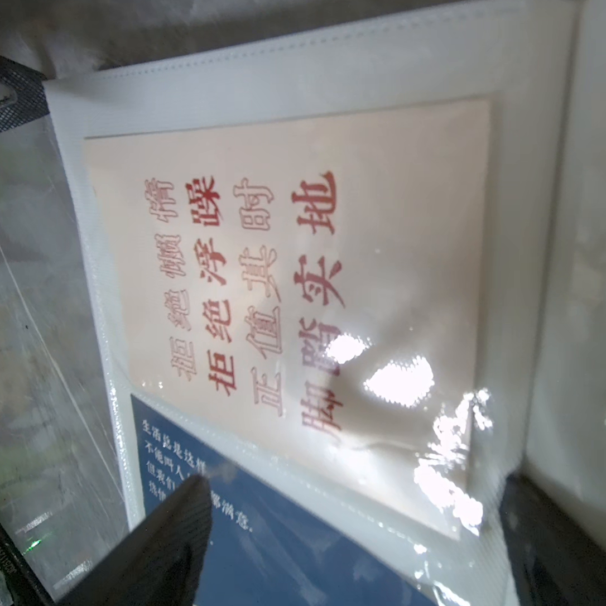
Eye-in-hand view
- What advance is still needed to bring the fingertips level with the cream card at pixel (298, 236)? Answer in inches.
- approx. 0.9 inches
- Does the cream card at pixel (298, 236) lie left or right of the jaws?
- left
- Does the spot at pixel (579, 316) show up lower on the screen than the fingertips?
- no
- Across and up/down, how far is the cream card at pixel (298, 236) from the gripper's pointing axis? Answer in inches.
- left by 0.6 inches, then up by 2.2 inches
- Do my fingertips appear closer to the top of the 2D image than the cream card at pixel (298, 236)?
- no
